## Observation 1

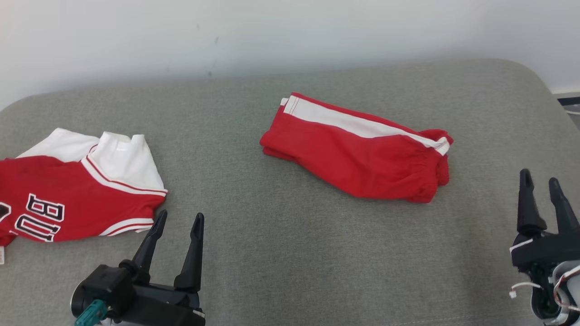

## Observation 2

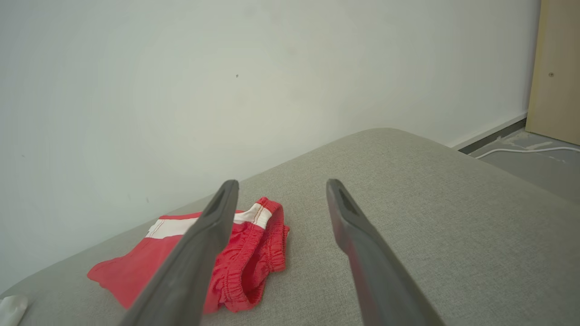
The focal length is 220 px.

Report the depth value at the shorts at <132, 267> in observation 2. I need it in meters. ~0.30 metres.
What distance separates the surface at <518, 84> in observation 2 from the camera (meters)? ~0.59 metres.
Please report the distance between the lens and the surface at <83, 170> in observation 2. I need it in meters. ~0.53 metres.
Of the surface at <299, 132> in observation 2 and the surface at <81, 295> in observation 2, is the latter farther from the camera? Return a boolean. False
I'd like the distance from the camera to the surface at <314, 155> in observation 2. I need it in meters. ~0.46 metres.
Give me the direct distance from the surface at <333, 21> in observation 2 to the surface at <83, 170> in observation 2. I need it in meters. ~0.68 metres.
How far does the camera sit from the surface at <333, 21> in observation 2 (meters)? ~0.48 metres.
